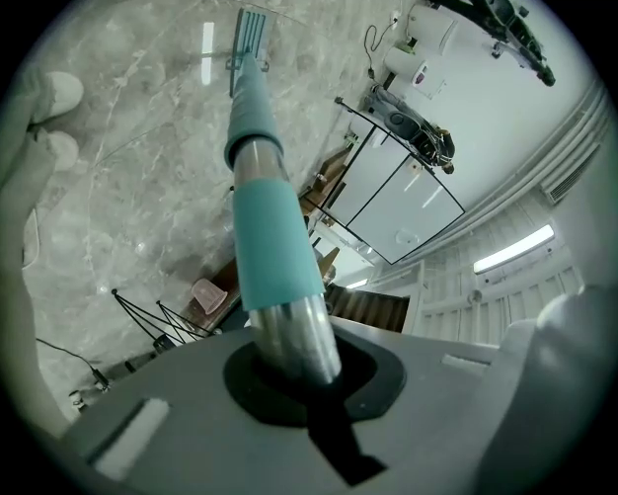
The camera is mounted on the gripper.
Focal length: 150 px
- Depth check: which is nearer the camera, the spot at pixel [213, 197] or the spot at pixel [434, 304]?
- the spot at pixel [213, 197]
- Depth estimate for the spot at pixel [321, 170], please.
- 2.11 m
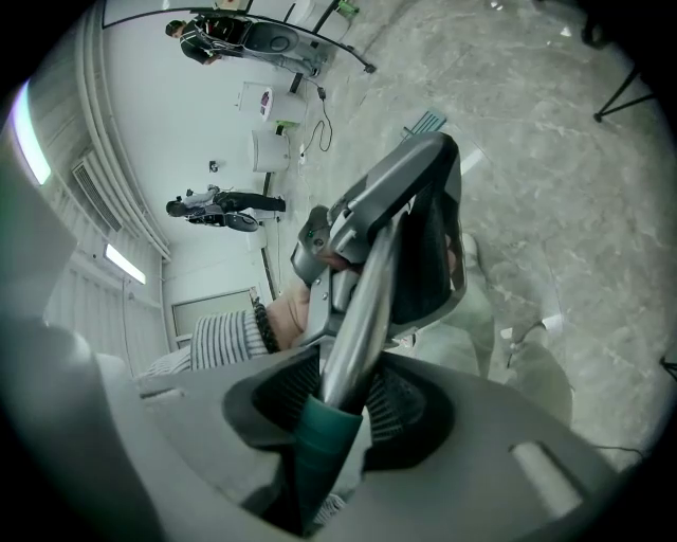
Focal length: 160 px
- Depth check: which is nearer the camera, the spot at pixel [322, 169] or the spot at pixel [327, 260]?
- the spot at pixel [327, 260]
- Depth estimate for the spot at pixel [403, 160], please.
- 0.08 m
